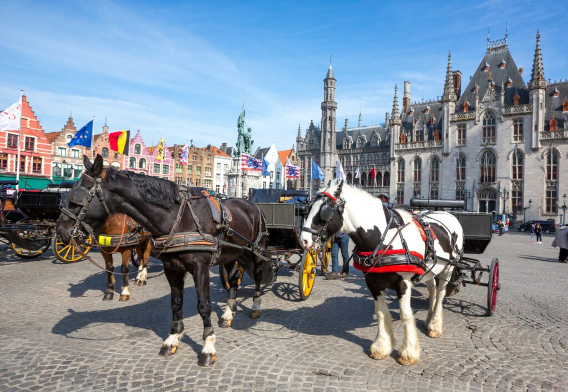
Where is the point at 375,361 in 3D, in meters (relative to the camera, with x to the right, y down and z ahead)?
(1.08, 1.95, 4.06)

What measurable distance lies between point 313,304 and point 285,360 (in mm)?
2346

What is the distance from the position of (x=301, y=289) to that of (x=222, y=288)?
203 centimetres

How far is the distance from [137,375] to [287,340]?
186 cm

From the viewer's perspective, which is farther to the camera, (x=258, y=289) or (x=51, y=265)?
(x=51, y=265)

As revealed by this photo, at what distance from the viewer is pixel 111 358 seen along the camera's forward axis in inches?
156

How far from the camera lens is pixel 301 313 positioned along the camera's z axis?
5.77m

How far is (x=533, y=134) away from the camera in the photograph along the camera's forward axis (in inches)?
1489

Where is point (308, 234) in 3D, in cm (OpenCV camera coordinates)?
(27, 42, 378)

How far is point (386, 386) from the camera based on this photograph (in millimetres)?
3518

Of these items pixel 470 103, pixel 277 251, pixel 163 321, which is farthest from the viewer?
pixel 470 103

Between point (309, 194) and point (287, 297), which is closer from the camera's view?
point (287, 297)

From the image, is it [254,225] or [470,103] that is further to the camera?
[470,103]

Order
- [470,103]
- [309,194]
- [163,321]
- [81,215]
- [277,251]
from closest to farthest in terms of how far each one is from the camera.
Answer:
[81,215] → [163,321] → [277,251] → [309,194] → [470,103]

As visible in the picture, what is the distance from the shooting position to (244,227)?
5.17 meters

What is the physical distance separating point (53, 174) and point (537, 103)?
53.1 metres

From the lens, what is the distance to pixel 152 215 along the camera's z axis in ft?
12.8

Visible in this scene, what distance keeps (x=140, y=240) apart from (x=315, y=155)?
5553cm

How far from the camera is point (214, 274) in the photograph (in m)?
8.87

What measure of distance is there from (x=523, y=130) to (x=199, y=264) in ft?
149

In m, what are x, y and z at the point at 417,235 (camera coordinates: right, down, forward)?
(1.66, 0.49, 4.28)

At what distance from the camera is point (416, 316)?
573cm

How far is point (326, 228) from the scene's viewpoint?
389cm
